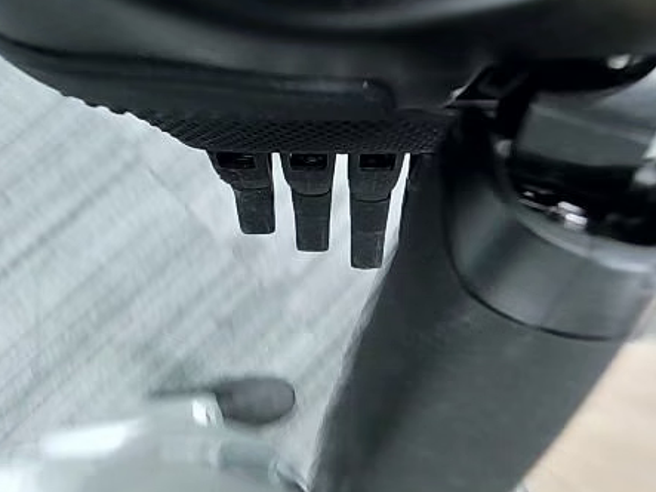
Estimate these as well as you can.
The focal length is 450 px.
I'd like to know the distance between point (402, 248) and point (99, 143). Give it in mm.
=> Just about 619 mm.
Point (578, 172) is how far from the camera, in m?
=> That's 0.059 m.
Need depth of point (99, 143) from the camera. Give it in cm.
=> It's about 59.2 cm away.
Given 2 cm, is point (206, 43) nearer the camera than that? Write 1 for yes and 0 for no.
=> 0
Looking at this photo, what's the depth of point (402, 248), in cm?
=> Somewhere near 7.1 cm.
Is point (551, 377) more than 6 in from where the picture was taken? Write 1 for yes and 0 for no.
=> 0
